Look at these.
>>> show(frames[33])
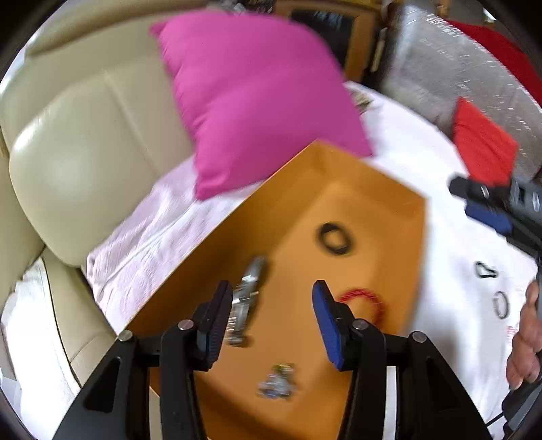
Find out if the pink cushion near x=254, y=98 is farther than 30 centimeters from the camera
No
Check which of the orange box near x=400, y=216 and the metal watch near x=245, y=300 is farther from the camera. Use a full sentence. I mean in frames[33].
Between the orange box near x=400, y=216 and the metal watch near x=245, y=300, the one lying at greater depth is the orange box.
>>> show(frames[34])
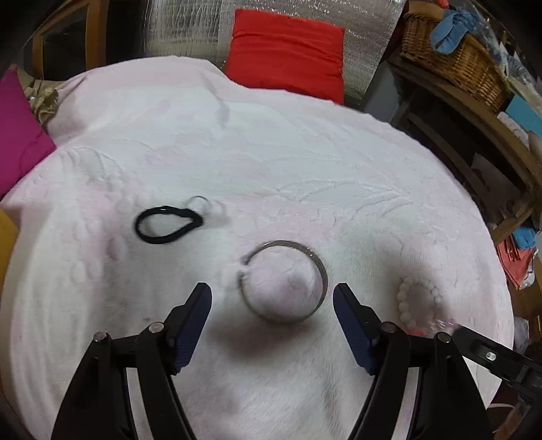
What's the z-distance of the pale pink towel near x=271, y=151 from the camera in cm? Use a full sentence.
Seen from the camera, the pale pink towel near x=271, y=151 lies at a depth of 23.5 centimeters.
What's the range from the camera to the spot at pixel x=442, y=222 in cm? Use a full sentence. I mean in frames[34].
The distance from the camera to the spot at pixel x=442, y=222 is 23.8 centimeters.
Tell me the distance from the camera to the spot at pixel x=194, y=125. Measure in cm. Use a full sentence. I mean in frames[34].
The spot at pixel x=194, y=125 appears at a camera distance of 25.2 centimeters.
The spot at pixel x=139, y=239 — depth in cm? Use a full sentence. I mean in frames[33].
The estimated depth of the spot at pixel x=139, y=239 from the camera is 25.8 centimeters.
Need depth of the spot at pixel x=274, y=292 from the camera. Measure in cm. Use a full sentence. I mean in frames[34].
The camera is separated from the spot at pixel x=274, y=292 by 13.9 centimeters.
